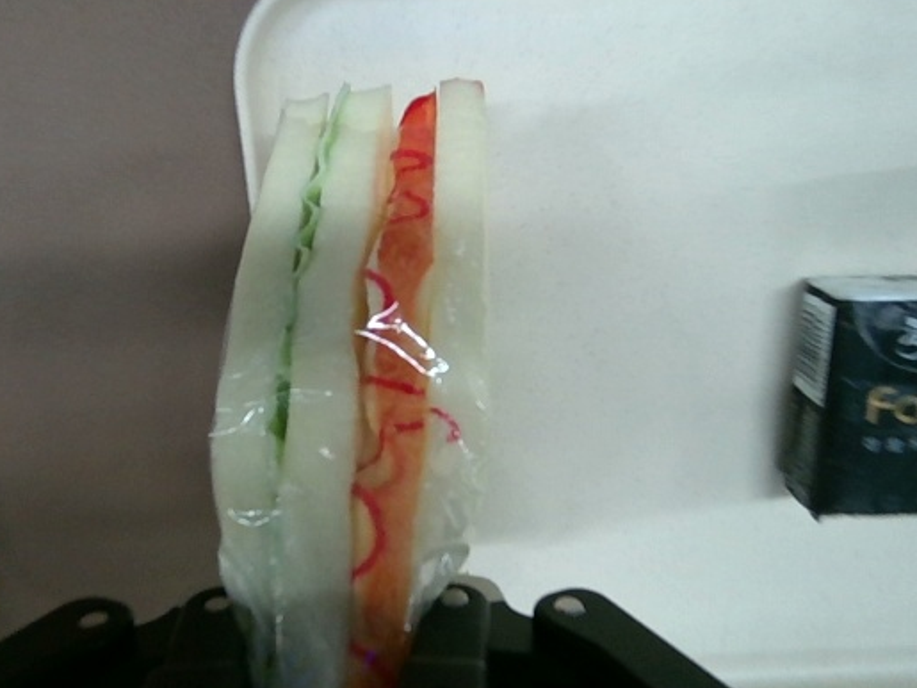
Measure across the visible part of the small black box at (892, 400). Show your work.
True span: about 7.3 cm
Edges: (892, 277), (892, 512)
Span in pixels = 512 - 277 = 235 px
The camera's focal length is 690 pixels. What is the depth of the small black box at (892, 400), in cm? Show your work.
Depth = focal length * true span / span in pixels = 690 * 7.3 / 235 = 21.4 cm
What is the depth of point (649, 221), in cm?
21.7
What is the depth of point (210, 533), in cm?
25.1
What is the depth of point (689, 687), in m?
0.093
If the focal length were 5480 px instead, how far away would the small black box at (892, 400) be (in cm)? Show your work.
Depth = focal length * true span / span in pixels = 5480 * 7.3 / 235 = 170.2 cm
